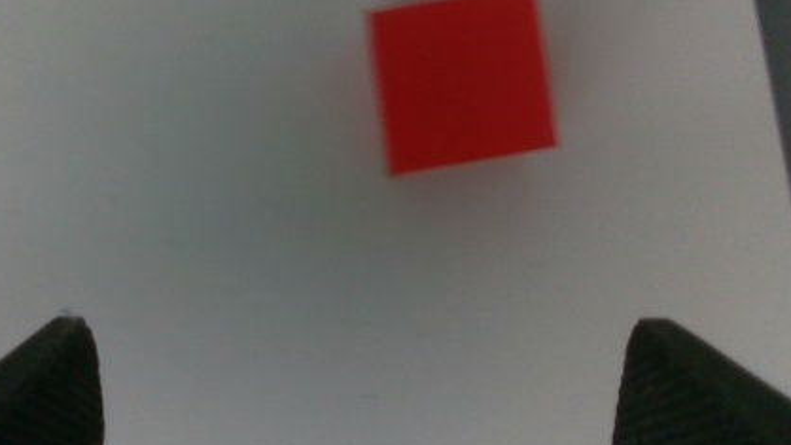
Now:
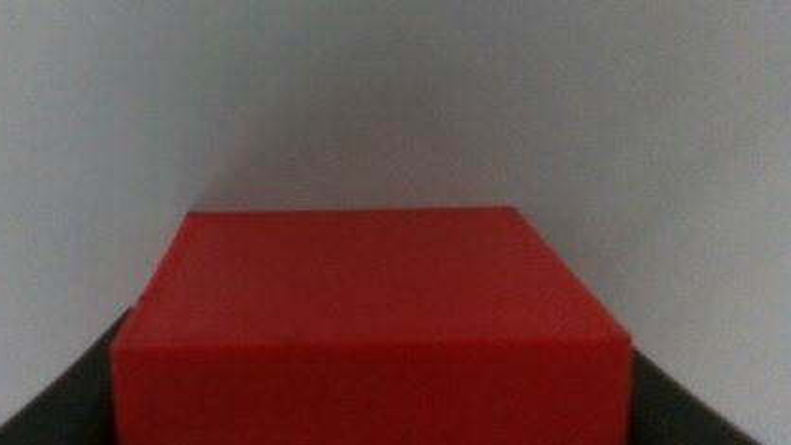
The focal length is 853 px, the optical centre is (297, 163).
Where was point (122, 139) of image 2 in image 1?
[359, 10]
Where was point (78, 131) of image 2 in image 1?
[341, 8]
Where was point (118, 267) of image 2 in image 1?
[358, 67]
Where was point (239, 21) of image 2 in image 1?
out of view
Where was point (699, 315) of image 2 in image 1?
[622, 73]
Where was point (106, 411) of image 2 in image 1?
on the gripper
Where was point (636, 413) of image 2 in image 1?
on the gripper
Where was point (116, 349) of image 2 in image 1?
on the gripper
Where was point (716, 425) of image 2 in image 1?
on the gripper
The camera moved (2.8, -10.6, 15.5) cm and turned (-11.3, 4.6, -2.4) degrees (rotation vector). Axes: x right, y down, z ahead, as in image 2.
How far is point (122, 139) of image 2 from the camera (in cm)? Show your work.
In image 1: (359, 10)
Lens distortion: small
Without the rotation = (359, 10) rotated by (11.3, -4.6, 2.4) degrees = (302, -170)
Disparity in y = -170 - 139 = -309 px
Pixels from centre = -170 - 163 = -333 px
Depth = (focal length * move down - pixels from centre * move ahead) / disparity = (853 * (-10.6) - (-333) * 15.5) / (-309) = (-9041.8 - (-5161.5)) / (-309) = -3880.3 / (-309) = 12.6 cm
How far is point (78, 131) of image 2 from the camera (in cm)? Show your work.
In image 1: (341, 8)
Lens distortion: small
Without the rotation = (341, 8) rotated by (11.3, -4.6, 2.4) degrees = (283, -174)
Disparity in y = -174 - 131 = -305 px
Pixels from centre = -174 - 163 = -337 px
Depth = (focal length * move down - pixels from centre * move ahead) / disparity = (853 * (-10.6) - (-337) * 15.5) / (-305) = (-9041.8 - (-5223.5)) / (-305) = -3818.3 / (-305) = 12.5 cm
